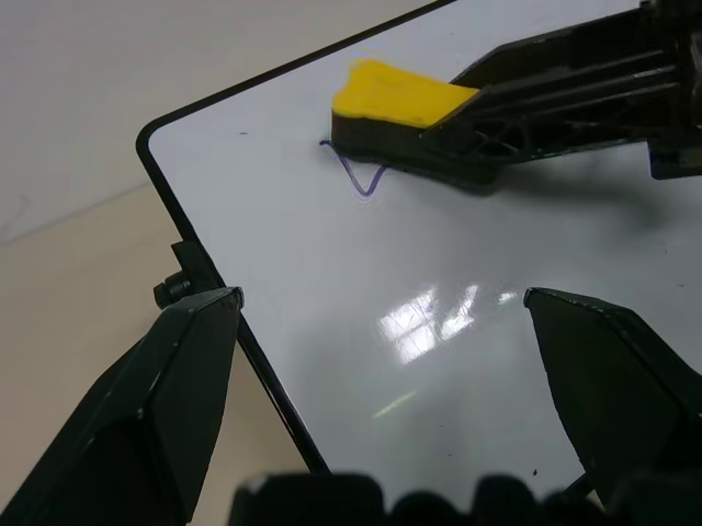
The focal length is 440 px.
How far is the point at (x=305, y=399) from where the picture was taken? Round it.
5 inches

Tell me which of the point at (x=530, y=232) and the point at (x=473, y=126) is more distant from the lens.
The point at (x=530, y=232)

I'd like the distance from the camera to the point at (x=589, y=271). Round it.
6 inches

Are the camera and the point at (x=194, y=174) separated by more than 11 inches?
No

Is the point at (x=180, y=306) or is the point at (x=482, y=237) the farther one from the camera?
The point at (x=482, y=237)

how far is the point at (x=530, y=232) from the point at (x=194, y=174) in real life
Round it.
5 inches

